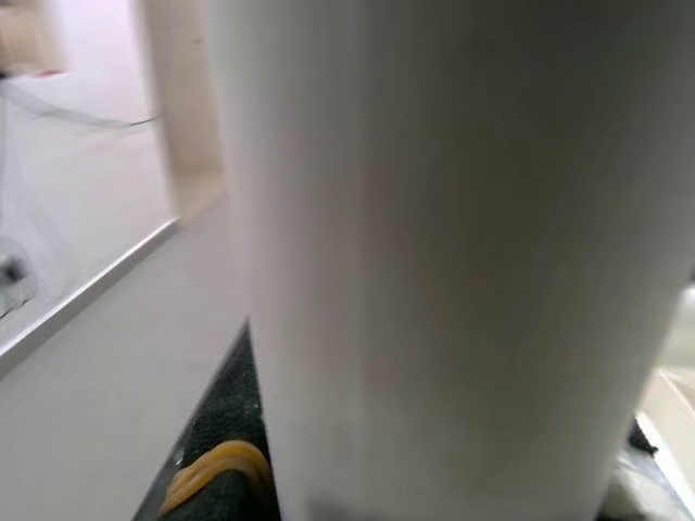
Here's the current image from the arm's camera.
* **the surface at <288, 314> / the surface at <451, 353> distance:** 0.02 m
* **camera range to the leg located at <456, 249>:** 0.04 m
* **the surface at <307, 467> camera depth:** 0.07 m
